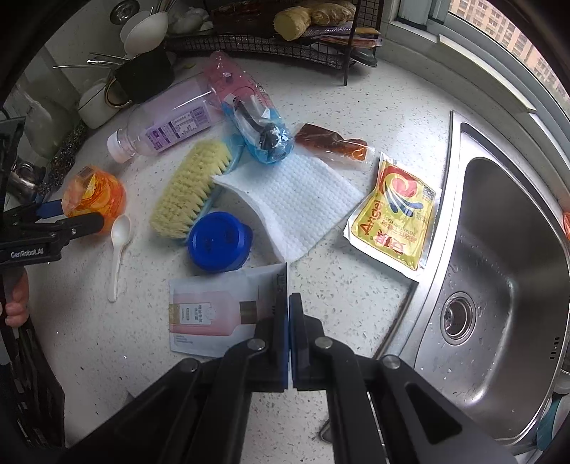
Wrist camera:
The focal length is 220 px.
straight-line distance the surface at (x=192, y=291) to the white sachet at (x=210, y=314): 2.5 centimetres
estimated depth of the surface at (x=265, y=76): 23.3 centimetres
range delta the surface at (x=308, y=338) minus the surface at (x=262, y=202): -9.1 centimetres
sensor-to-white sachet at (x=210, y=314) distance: 15.6 centimetres
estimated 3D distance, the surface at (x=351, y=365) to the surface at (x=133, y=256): 20.7 centimetres
